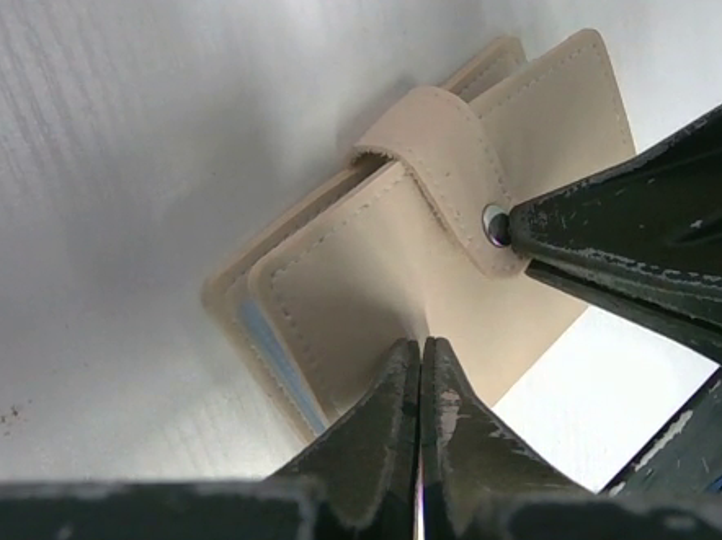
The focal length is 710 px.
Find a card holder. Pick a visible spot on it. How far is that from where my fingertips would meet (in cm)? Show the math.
Where the fingertips would meet: pixel (420, 355), depth ~ 14.9 cm
Card holder: pixel (376, 268), depth ~ 13.9 cm
Forward = object depth - fingertip depth = 13.9 - 14.9 = -1.0 cm
Right of the fingertips ~ -0.9 cm
Down from the fingertips ~ -1.8 cm
Straight-line distance = sqrt(forward**2 + right**2 + down**2) = sqrt((-1.0)**2 + (-0.9)**2 + (-1.8)**2) = 2.2 cm
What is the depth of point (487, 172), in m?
0.149
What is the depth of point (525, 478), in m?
0.076
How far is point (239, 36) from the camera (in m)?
0.131
